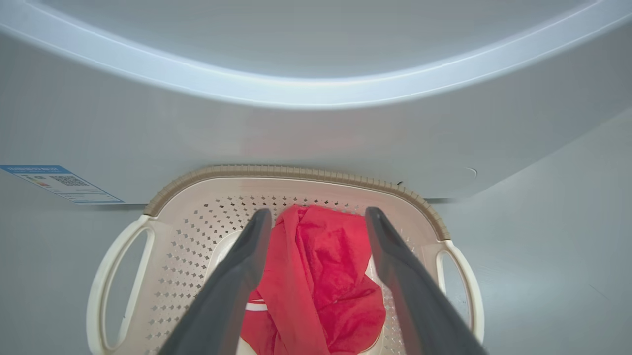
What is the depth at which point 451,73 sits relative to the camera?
142 millimetres

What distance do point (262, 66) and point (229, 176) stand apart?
10.4 centimetres

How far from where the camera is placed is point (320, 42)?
125mm

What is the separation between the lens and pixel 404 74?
0.479 feet

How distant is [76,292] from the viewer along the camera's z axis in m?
0.280

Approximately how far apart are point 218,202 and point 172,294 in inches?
3.69

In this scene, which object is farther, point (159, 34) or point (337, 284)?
point (337, 284)

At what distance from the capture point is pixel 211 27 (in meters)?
0.116

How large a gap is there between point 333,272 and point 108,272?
18.2 centimetres

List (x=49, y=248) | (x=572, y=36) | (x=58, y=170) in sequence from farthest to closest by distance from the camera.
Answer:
1. (x=49, y=248)
2. (x=58, y=170)
3. (x=572, y=36)

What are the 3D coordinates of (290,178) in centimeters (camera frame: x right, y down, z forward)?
(-2.4, -0.9, 21.6)

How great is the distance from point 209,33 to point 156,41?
0.029 metres

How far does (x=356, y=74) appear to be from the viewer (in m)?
0.145

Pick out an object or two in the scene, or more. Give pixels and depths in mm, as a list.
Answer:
- small blue sticker (61, 183): 224 mm

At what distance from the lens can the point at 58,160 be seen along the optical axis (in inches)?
7.38

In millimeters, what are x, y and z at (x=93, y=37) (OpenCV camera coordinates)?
(-109, -74, 111)

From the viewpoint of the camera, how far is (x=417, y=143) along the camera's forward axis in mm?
197
